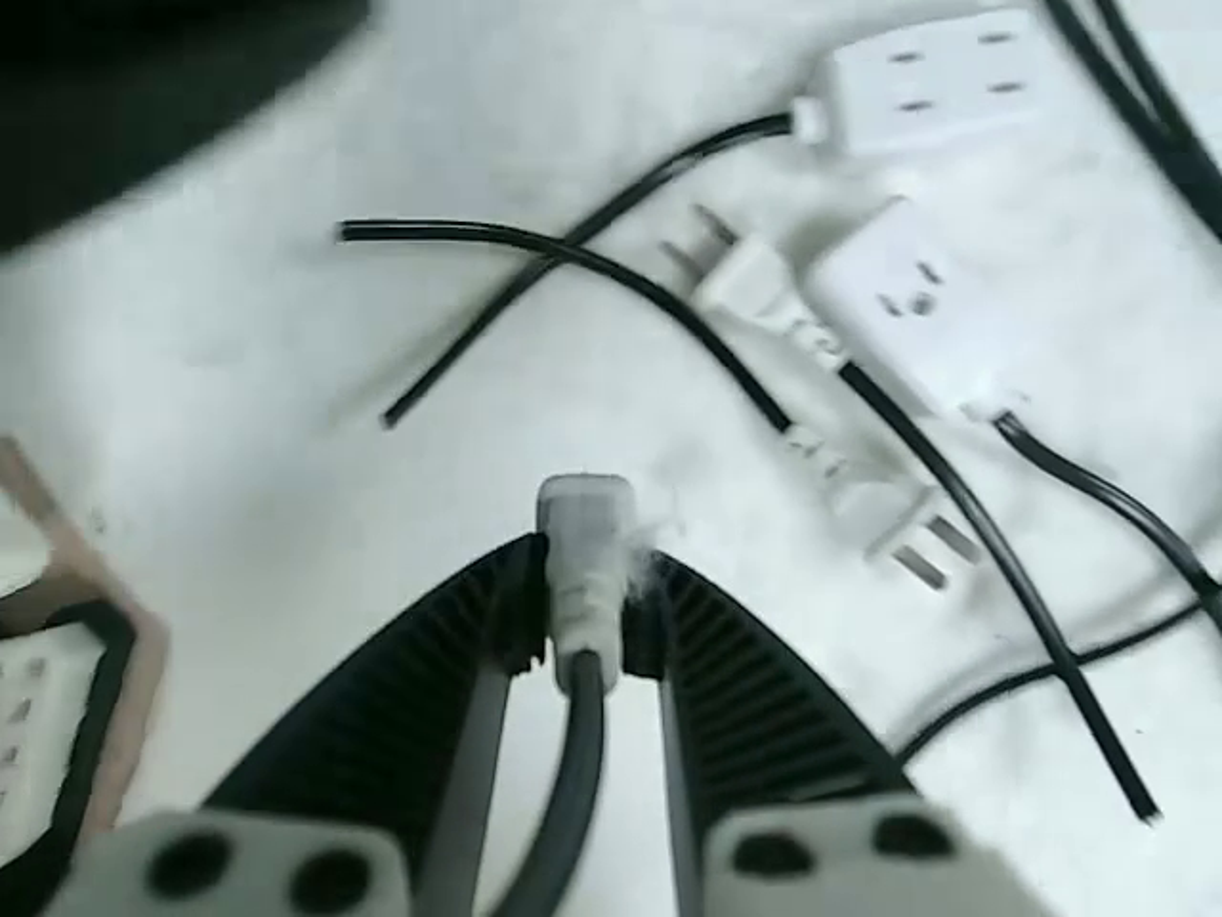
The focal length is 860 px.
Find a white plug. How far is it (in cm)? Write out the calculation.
Pixel: (583, 522)
Edge pixels: (549, 587), (642, 577)
Apparent span = √((642 - 549)² + (587 - 577)²) = 94 px
Physical span ≈ 1.4 cm
Depth = focal length · physical span / apparent span = 860 · 1.4 / 94 = 12.8 cm
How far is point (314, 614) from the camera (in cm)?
21.6
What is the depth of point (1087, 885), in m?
0.22
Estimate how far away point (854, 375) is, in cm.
20.9
